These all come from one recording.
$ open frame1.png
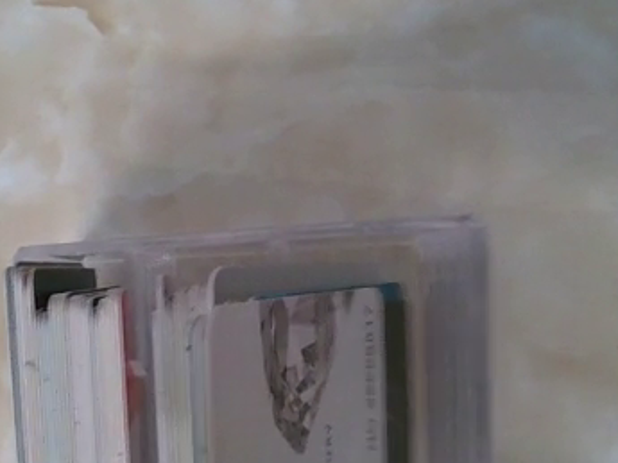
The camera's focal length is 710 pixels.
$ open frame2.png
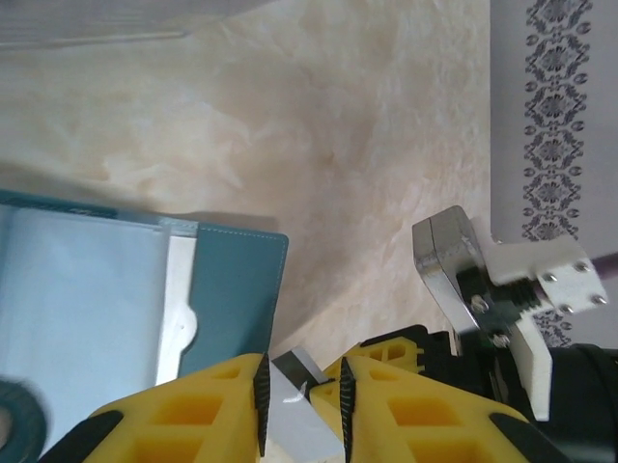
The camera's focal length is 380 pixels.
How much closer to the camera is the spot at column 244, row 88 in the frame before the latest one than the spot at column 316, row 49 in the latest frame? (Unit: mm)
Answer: 61mm
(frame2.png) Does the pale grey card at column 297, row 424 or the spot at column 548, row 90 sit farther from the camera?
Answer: the spot at column 548, row 90
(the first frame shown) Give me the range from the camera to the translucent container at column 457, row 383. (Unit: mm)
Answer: 163mm
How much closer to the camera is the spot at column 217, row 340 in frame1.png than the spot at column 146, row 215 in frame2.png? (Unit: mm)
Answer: 78mm
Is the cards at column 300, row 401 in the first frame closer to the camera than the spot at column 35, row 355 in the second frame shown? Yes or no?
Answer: yes
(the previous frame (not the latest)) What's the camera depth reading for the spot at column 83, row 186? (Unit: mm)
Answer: 197mm
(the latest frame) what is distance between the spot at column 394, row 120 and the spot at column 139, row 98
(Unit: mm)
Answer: 226mm
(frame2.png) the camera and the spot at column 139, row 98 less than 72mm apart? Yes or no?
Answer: no
